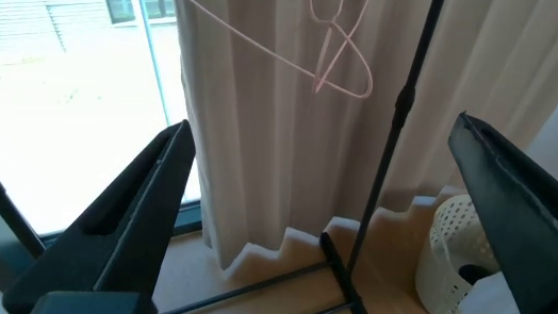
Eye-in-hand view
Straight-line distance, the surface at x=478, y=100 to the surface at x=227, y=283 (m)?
Roughly 1.09 m.
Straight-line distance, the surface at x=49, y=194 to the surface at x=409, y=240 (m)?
Roughly 1.34 m.
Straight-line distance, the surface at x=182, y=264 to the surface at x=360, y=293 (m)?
Roughly 0.66 m.
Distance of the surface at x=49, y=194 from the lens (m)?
Roughly 1.19 m.
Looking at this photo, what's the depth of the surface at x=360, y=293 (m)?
Roughly 1.26 m.
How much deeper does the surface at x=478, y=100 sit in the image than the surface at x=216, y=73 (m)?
Roughly 0.34 m.
